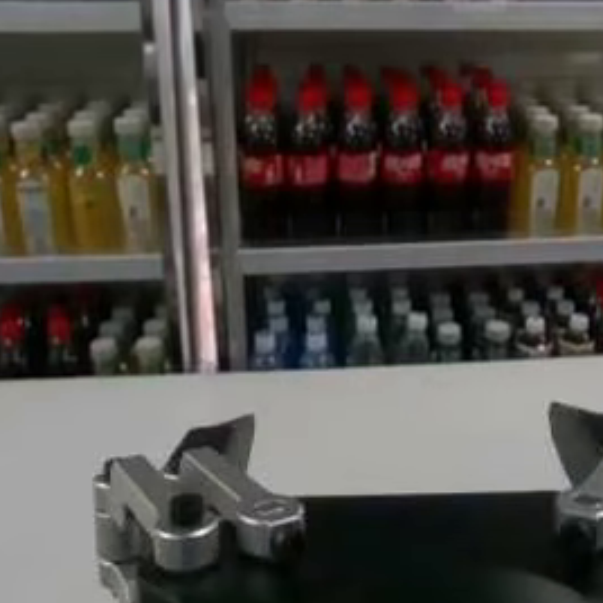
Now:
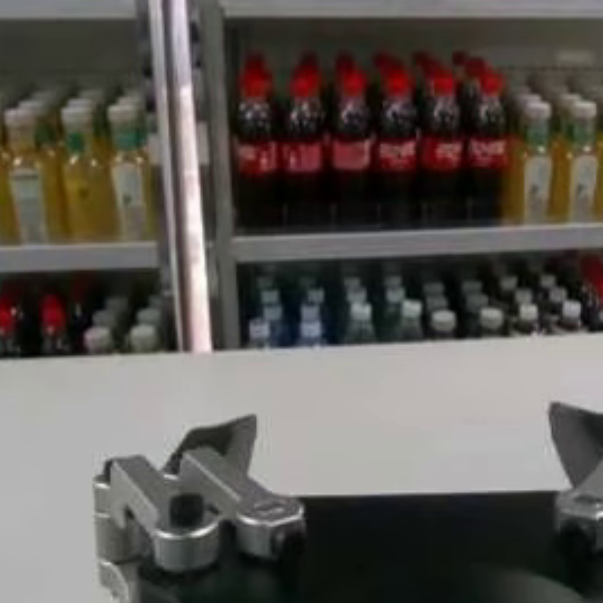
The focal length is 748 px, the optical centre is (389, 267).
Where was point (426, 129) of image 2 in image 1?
[432, 141]
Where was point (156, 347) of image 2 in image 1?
[162, 358]
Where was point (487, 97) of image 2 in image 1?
[494, 110]
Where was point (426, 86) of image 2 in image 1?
[433, 98]
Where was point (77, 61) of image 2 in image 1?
[84, 73]
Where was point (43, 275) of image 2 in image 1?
[50, 286]
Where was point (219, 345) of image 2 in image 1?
[224, 356]
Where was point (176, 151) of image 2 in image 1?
[182, 163]
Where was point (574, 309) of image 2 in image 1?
[582, 322]
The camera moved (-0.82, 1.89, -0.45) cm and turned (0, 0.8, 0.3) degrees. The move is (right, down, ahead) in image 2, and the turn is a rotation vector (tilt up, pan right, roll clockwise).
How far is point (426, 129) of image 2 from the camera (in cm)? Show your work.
Same point in image 1: (432, 141)
Lens distortion: small
With the camera's turn undone = (432, 141) rotated by (0, -0.8, -0.3) degrees = (421, 141)
Shift in y = 141 - 129 = 12 px
Pixels from centre = 141 - 267 = -126 px
Depth = (focal length * move down - pixels from centre * move ahead) / shift = (748 * 1.89 - (-126) * (-0.45)) / 12 = (1413.72 - 56.7) / 12 = 1357.02 / 12 = 113.1 cm
